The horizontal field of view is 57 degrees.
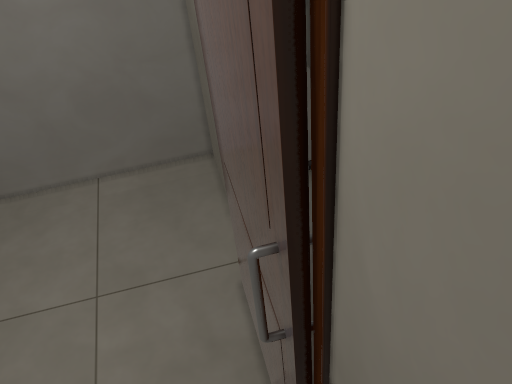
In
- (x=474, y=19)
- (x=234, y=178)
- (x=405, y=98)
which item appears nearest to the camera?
(x=474, y=19)

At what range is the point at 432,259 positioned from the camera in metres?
0.412

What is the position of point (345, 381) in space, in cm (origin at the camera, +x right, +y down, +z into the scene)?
(16.2, 34.4, 85.1)

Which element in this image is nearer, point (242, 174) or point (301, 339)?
point (301, 339)

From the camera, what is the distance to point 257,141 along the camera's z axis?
0.837 metres

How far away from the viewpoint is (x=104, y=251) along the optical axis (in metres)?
2.597

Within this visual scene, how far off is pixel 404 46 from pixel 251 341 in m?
1.899

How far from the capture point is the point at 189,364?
204.1cm

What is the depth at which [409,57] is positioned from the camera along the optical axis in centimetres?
37.2

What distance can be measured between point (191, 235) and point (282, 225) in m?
1.893

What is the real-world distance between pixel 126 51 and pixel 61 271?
1.260 meters

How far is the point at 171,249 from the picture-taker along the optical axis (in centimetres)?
256.4

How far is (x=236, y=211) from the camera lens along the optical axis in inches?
65.03

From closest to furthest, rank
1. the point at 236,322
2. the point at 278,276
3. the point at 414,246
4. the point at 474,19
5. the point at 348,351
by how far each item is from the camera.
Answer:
the point at 474,19 → the point at 414,246 → the point at 348,351 → the point at 278,276 → the point at 236,322

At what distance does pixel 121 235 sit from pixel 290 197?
2139mm

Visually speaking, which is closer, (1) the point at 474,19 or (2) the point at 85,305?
(1) the point at 474,19

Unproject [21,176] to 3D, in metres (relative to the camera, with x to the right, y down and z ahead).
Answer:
(-1.481, -0.098, 2.961)

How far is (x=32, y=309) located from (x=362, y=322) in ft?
7.017

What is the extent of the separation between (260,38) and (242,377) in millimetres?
1671

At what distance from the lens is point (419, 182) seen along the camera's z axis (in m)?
0.403

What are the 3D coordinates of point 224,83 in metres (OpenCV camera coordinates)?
(-0.076, -0.262, 1.131)

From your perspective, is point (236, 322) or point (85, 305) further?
point (85, 305)

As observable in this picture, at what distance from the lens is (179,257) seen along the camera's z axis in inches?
99.02
